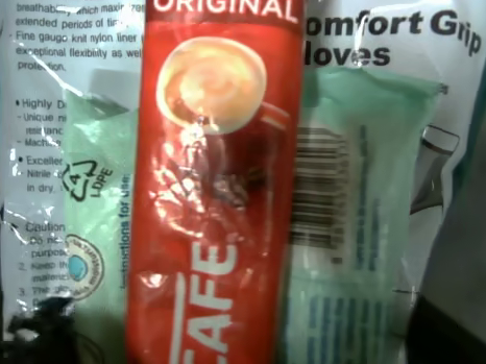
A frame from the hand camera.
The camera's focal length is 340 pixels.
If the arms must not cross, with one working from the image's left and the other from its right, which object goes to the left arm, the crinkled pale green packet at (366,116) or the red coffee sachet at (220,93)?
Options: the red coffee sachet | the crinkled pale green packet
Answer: the red coffee sachet
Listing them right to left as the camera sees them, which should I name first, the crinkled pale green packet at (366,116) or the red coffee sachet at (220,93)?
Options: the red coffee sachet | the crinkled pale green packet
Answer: the crinkled pale green packet
